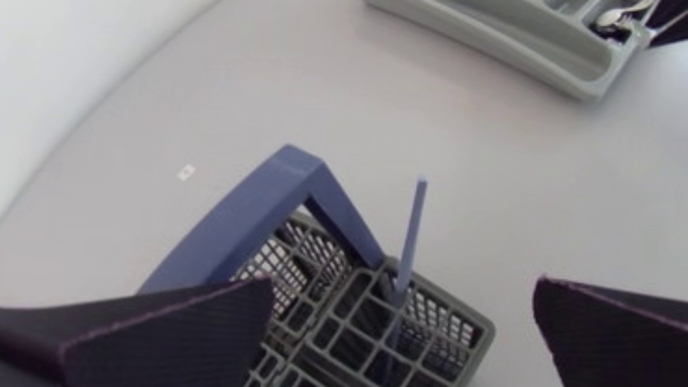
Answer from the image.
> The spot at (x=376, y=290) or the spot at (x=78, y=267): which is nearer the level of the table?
The spot at (x=78, y=267) is lower.
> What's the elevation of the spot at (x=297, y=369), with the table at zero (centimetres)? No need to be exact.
Its height is 12 centimeters.
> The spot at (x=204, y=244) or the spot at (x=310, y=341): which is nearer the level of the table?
The spot at (x=310, y=341) is lower.
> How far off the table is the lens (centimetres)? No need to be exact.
The camera is at 31 centimeters.
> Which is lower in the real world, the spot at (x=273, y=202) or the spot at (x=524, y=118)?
The spot at (x=524, y=118) is lower.
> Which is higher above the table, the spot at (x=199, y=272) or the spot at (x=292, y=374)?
It's the spot at (x=199, y=272).
